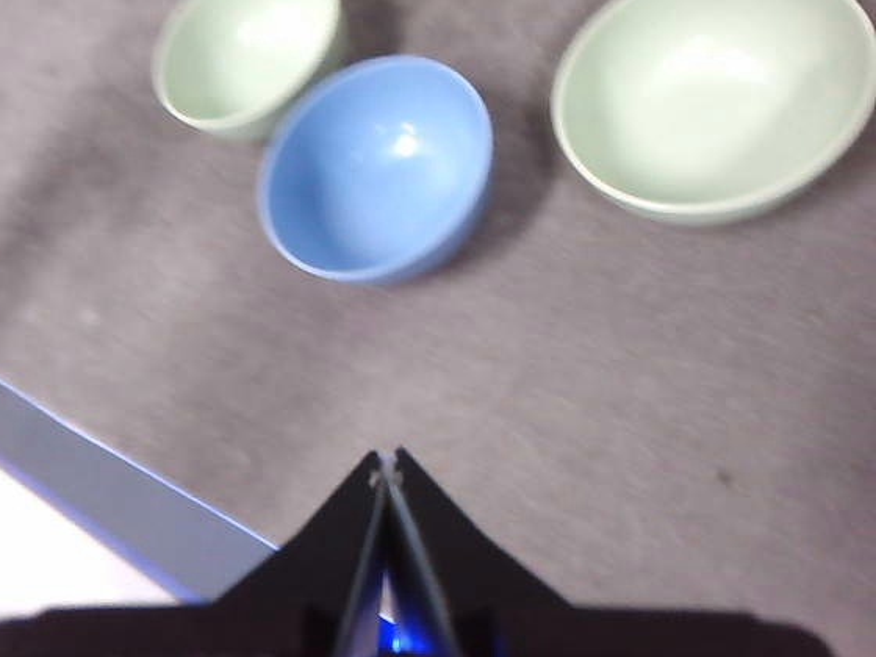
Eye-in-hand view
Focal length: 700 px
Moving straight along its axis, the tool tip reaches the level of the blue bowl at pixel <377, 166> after 0.337m.
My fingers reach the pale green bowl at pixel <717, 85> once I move 0.175m right, 0.059m up and 0.282m forward.
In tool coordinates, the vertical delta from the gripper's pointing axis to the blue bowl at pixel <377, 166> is 0.009m up.
